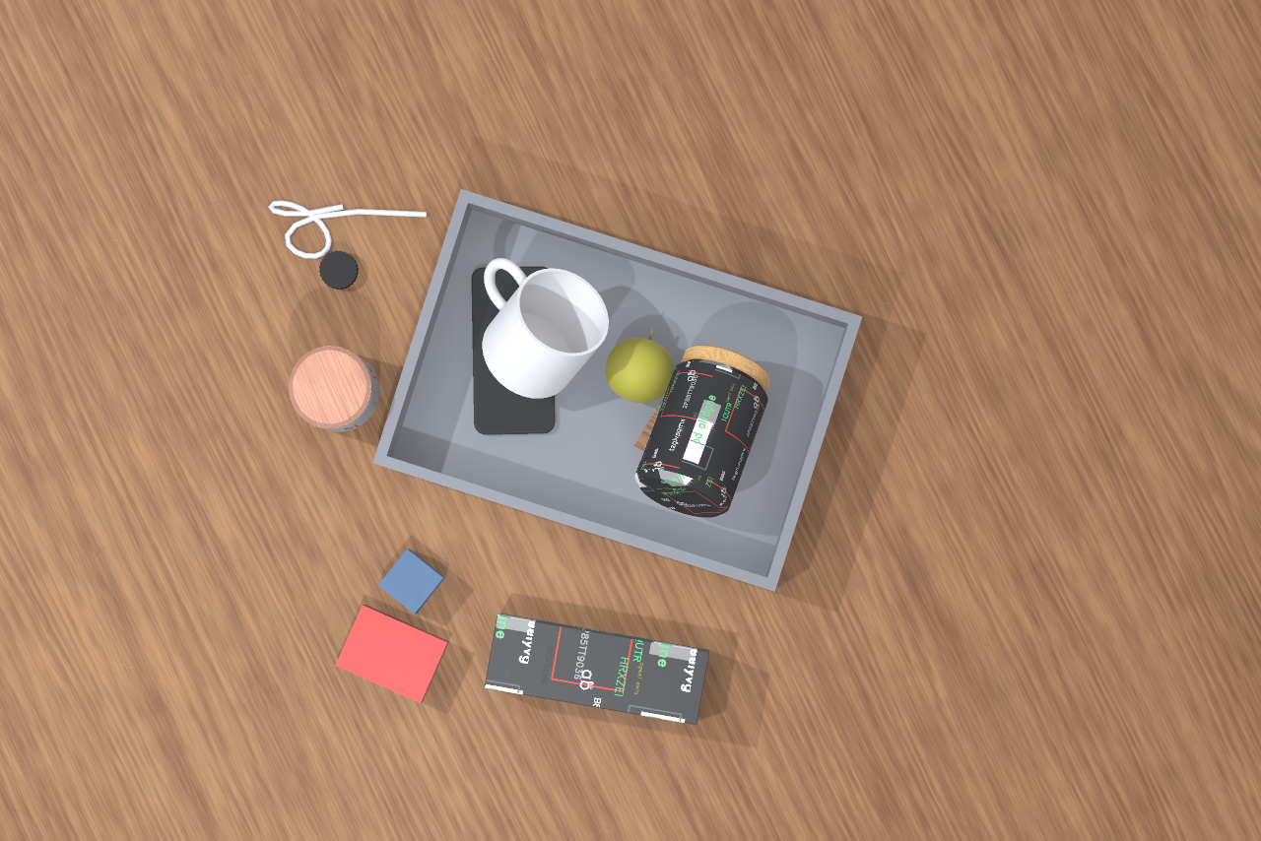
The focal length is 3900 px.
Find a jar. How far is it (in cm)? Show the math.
Pixel: (703, 431)
Edge pixels: (675, 510), (733, 351)
Apparent size = sqrt((733 - 675)^2 + (510 - 351)^2) = 169 px
Physical size ≈ 15.3 cm
Distance = focal length * physical size / apparent size = 3900 * 15.3 / 169 = 353.1 cm
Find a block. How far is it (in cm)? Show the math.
Pixel: (392, 653)
Edge pixels: (349, 634), (434, 672)
Apparent size = sqrt((434 - 349)^2 + (672 - 634)^2) = 93 px
Physical size ≈ 8.5 cm
Distance = focal length * physical size / apparent size = 3900 * 8.5 / 93 = 356.5 cm
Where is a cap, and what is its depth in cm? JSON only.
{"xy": [338, 270], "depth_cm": 358.2}
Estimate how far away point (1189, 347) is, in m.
3.589
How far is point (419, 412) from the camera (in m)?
3.590
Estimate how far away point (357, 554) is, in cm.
358.9
